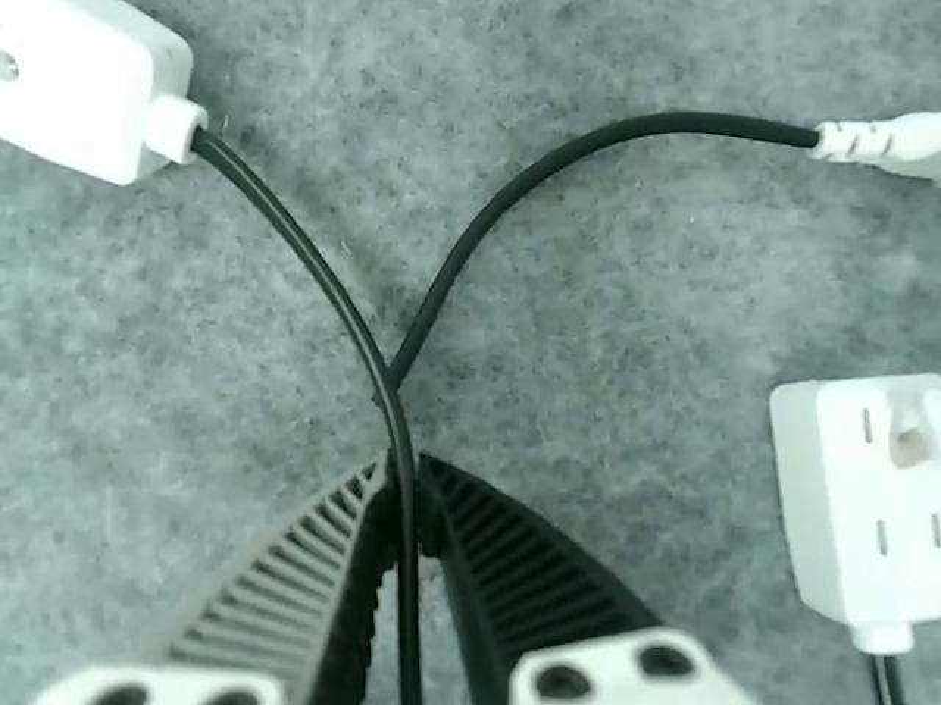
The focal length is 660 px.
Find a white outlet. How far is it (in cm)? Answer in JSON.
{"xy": [868, 500], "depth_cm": 13.0}
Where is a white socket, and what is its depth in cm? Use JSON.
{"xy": [83, 82], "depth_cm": 11.8}
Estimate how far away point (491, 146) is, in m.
0.150
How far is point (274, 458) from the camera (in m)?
0.138
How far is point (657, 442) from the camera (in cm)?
14.7
